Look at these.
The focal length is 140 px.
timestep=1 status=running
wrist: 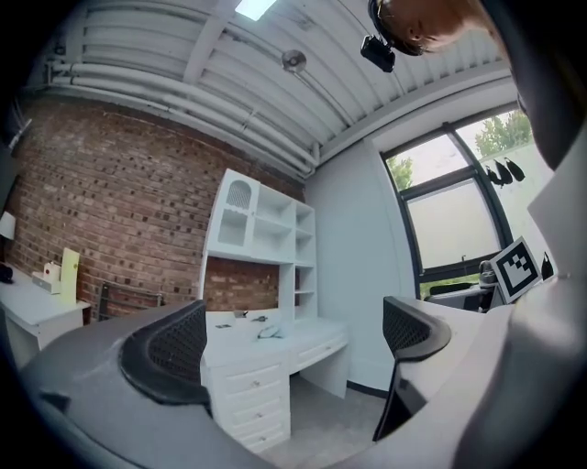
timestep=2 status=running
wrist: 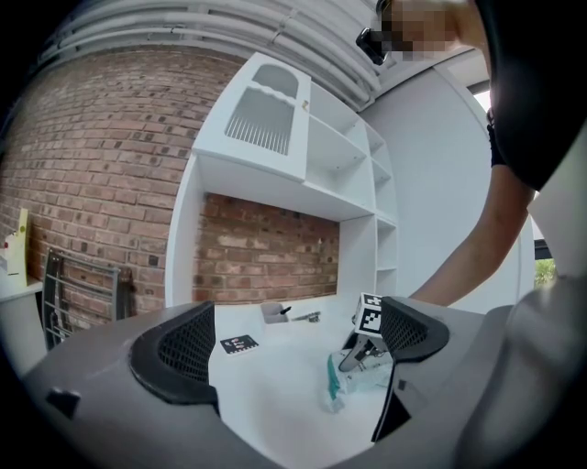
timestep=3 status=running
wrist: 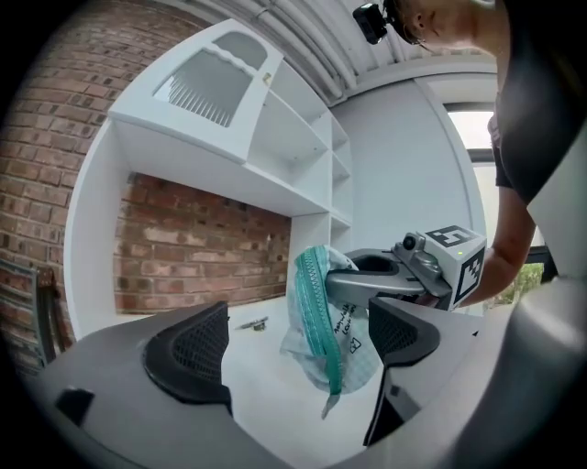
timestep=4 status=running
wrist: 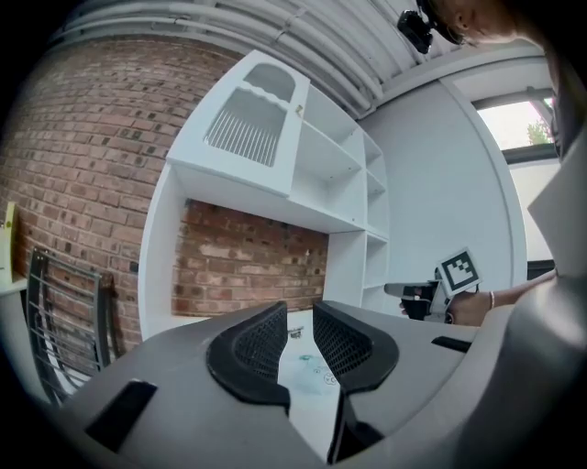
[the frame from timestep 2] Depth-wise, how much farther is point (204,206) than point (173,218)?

Point (204,206) sits 28.1 cm further back.

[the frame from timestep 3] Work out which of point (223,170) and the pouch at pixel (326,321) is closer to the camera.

That's the pouch at pixel (326,321).

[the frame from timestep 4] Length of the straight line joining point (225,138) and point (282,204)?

~23.4 cm

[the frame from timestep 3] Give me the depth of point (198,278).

44.9 cm.

